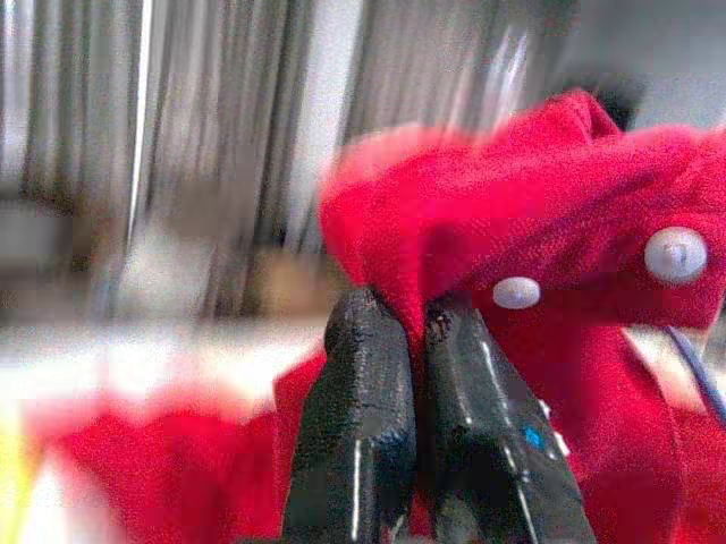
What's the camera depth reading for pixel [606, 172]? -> approximately 0.086 m
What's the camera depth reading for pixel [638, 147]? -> approximately 0.089 m
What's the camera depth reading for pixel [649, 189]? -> approximately 0.090 m
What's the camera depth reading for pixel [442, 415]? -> approximately 0.062 m
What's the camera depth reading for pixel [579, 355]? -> approximately 0.114 m
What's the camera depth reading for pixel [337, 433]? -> approximately 0.059 m
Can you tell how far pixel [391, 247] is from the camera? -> approximately 0.080 m
